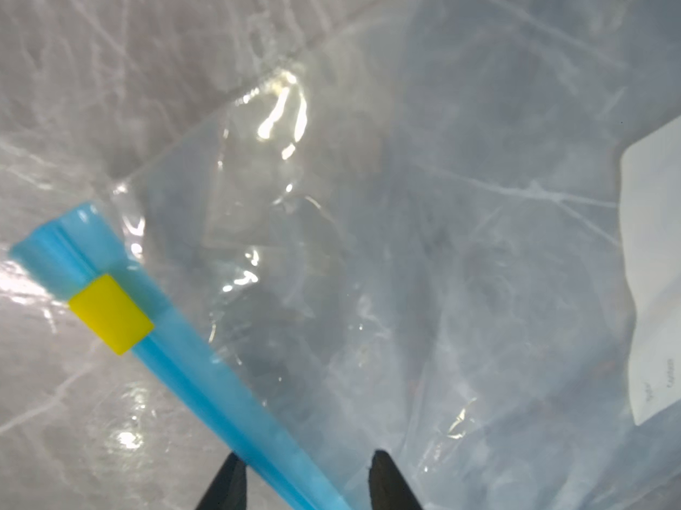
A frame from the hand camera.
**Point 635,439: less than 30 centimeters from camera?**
Yes.

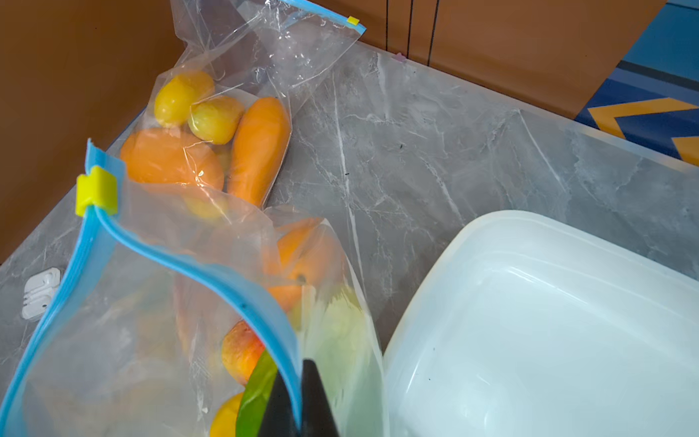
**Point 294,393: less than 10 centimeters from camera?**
Yes.

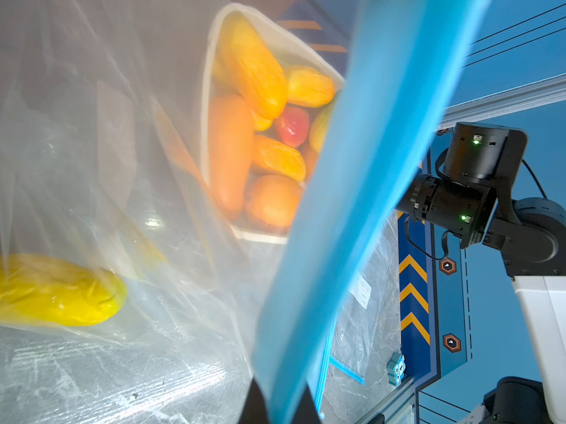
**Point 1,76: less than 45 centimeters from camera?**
Yes.

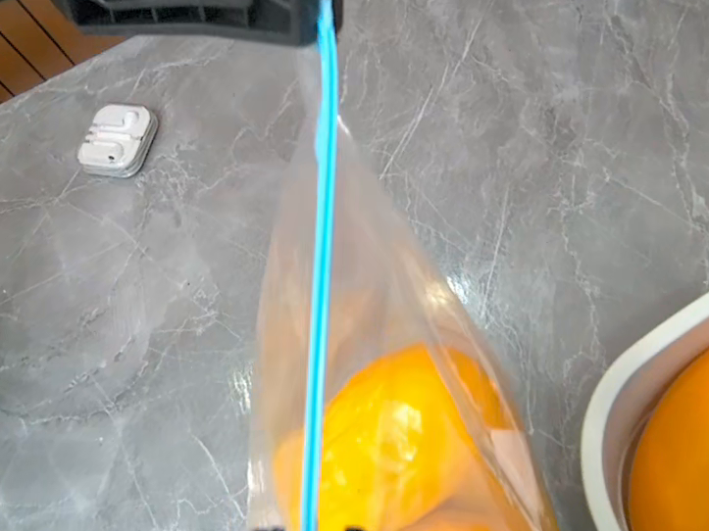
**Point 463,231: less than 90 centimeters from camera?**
Yes.

